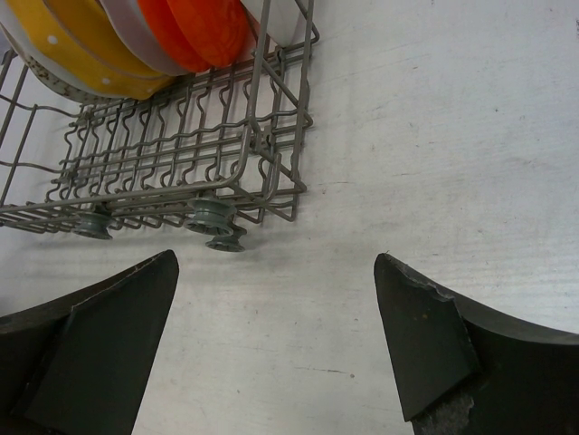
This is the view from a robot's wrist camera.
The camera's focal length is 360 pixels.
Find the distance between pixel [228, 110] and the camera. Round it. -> 0.35 m
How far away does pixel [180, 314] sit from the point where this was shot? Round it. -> 0.31 m
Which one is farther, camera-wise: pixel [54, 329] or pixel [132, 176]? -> Pixel [132, 176]
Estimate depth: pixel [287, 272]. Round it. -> 0.27 m
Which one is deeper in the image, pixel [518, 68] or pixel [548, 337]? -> Pixel [518, 68]
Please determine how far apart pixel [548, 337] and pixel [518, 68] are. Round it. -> 0.23 m
